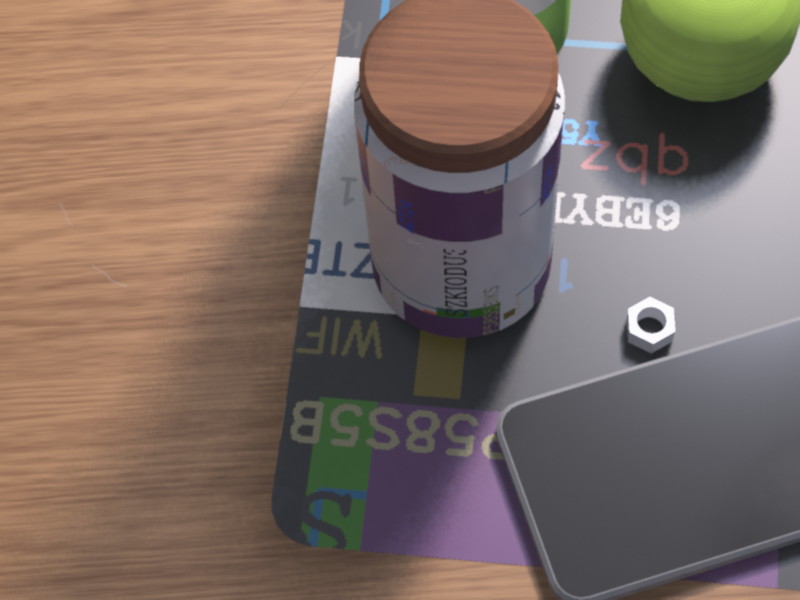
Query: How much distance separates the camera from the spot at x=781, y=405? A rough figure will do.
Result: Maybe 60 cm.
Query: Find the depth of the jar at x=460, y=161. A rough figure will do.
Result: I'd estimate 52 cm.
Query: Which lies at a shorter distance from the camera: the spot at x=416, y=5 or the spot at x=355, y=42?
Result: Closer: the spot at x=416, y=5
Query: Which of the nut at x=656, y=312 and the spot at x=466, y=45 is the camera farther from?
Result: The nut at x=656, y=312 is further.
Query: Camera-to-spot at x=282, y=283 range? A rough figure will do.
Result: 64 cm.
Query: Let me know the depth of the spot at x=423, y=291. A rough figure will do.
Result: The depth is 60 cm.
Query: Distance of the spot at x=237, y=292 from the lens? A rough figure will do.
Result: About 64 cm from the camera.
